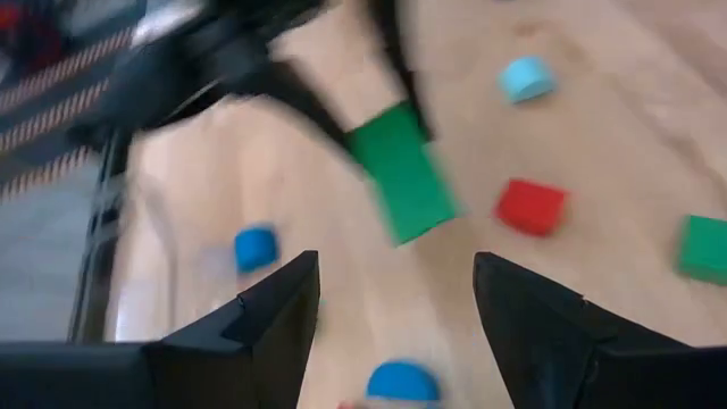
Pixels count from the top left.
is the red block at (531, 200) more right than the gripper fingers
yep
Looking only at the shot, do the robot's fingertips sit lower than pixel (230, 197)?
Yep.
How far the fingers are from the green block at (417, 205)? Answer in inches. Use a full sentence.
From the end effector fingertips to the green block at (417, 205) it is 2.1 in.
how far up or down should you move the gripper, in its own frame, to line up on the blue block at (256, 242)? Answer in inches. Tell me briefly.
You'd move 3.0 in down.
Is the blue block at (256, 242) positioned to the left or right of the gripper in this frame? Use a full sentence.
With respect to the fingers, the blue block at (256, 242) is located on the left.
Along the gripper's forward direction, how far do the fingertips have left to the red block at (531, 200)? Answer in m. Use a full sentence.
Measured along the approach axis, the fingertips are short of the red block at (531, 200) by 0.131 m.
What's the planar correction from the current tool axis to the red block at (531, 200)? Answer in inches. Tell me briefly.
Go 3.8 in right and 0.9 in down.
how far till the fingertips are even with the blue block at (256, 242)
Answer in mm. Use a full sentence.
The gripper's remaining advance to be level with the blue block at (256, 242) is 179 mm.
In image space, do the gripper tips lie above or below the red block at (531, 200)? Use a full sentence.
The gripper tips appear below the red block at (531, 200) in the shot.
